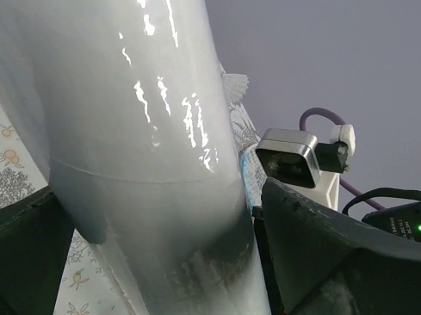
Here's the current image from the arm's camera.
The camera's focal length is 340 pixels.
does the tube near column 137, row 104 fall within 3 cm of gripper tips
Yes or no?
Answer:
No
